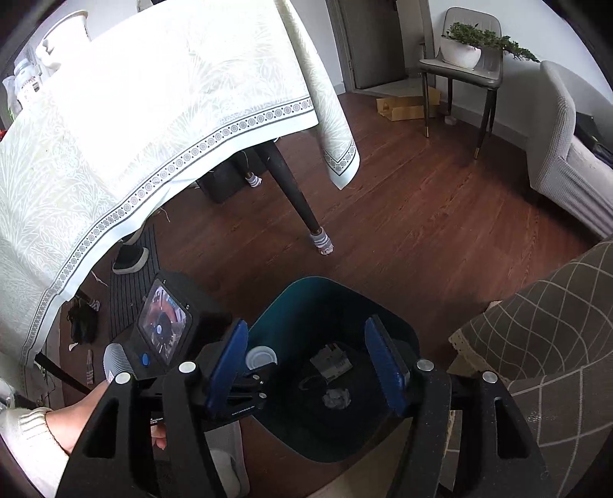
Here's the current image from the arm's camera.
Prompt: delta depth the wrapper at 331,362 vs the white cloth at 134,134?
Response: Roughly 12.2 inches farther from the camera.

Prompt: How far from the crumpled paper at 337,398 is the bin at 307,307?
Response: approx 9.3 inches

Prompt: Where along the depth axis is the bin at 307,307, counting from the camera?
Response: Close to 16.2 inches.

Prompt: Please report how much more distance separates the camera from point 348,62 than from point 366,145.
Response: About 16.7 inches further away.

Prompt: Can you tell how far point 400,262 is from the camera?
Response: 25.8 inches or so.

